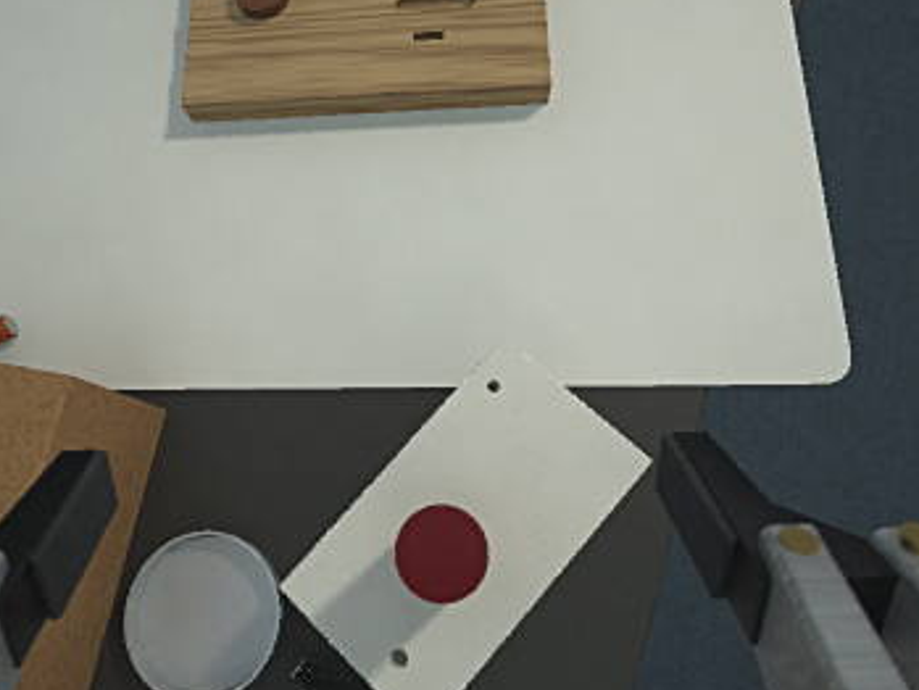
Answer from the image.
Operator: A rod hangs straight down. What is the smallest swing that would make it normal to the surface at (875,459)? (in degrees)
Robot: 0 degrees.
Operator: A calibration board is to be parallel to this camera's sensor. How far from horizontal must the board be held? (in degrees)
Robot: 13 degrees.
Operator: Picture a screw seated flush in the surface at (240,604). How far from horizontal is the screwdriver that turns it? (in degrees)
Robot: 90 degrees.
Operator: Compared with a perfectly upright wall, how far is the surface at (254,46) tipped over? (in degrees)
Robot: 90 degrees.
